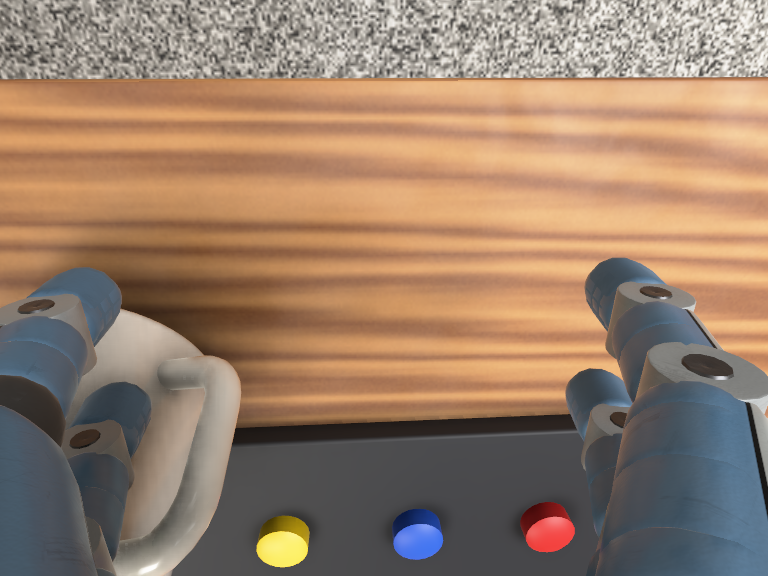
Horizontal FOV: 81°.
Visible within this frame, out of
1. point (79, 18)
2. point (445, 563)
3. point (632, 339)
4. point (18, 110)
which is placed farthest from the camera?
point (79, 18)

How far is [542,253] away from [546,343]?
47mm

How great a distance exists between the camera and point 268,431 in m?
0.225

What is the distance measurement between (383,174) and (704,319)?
0.172 m

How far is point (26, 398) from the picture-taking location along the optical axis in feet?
0.233

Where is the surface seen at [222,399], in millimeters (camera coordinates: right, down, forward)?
(-48, 33, 135)

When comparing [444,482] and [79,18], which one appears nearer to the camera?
[444,482]

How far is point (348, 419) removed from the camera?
231 millimetres

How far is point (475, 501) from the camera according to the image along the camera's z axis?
238 millimetres

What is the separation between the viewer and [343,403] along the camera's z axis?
22.7cm

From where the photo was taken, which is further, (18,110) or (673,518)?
(18,110)

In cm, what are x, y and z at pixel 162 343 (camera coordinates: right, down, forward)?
(-8.3, 2.1, 16.8)

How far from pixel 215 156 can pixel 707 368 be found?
0.565ft

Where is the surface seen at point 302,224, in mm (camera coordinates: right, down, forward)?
(-35, -27, 191)

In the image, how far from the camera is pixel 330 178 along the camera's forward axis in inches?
7.27

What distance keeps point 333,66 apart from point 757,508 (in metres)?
0.915

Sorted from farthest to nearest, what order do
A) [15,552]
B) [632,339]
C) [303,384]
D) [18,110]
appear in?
1. [303,384]
2. [18,110]
3. [632,339]
4. [15,552]

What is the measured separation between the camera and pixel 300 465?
22.2 cm

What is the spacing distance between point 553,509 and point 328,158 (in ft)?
0.688

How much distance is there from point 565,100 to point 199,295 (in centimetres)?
17.4

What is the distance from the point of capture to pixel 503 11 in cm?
82.3

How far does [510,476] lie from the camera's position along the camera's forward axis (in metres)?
0.233

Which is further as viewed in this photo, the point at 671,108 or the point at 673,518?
the point at 671,108
